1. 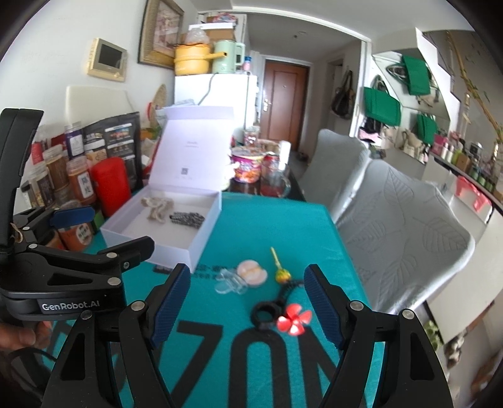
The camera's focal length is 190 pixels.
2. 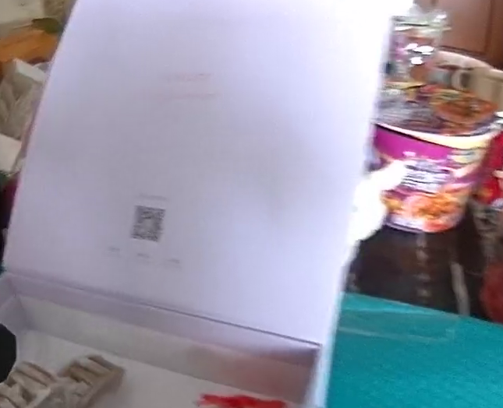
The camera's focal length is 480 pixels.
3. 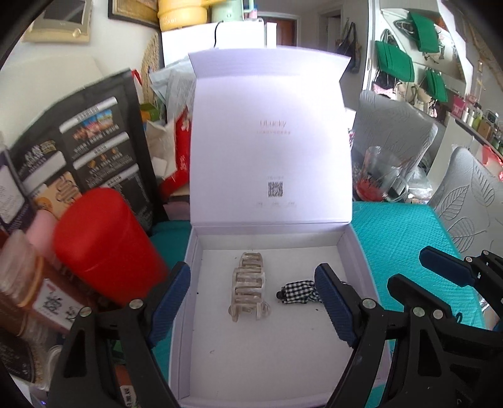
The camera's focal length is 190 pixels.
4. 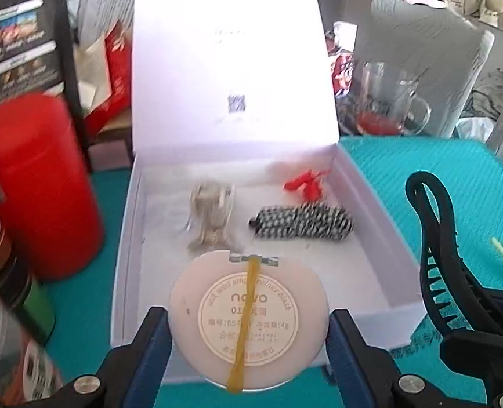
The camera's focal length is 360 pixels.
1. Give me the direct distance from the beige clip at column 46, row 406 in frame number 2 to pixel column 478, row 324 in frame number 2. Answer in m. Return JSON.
{"answer_m": 0.272}
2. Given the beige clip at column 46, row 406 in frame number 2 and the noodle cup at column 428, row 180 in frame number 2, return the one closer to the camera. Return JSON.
{"answer": "beige clip"}
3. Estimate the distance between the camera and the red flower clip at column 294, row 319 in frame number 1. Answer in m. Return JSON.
{"answer_m": 0.245}
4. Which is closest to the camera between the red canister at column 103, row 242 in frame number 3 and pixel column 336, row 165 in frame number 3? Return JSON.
{"answer": "red canister at column 103, row 242 in frame number 3"}
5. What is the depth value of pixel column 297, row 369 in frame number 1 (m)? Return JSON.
{"answer_m": 0.197}
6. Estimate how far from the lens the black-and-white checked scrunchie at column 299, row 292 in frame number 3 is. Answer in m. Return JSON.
{"answer_m": 0.213}
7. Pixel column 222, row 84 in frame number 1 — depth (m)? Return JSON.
{"answer_m": 0.939}
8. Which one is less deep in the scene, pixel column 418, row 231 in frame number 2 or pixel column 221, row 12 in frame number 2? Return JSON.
{"answer": "pixel column 221, row 12 in frame number 2"}
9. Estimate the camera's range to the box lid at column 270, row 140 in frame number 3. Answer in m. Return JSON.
{"answer_m": 0.235}
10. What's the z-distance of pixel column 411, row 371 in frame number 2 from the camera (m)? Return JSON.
{"answer_m": 0.267}
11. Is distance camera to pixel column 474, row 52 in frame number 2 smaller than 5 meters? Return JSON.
{"answer": true}
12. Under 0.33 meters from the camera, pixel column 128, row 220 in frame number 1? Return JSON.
{"answer": false}
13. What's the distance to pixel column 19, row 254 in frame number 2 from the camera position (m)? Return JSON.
{"answer_m": 0.288}
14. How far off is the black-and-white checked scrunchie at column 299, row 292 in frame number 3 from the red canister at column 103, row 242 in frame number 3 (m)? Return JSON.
{"answer_m": 0.215}
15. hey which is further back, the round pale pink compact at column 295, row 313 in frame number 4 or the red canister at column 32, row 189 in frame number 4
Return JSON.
{"answer": "red canister"}
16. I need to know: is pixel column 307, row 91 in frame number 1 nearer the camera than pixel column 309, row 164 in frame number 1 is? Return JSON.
{"answer": false}
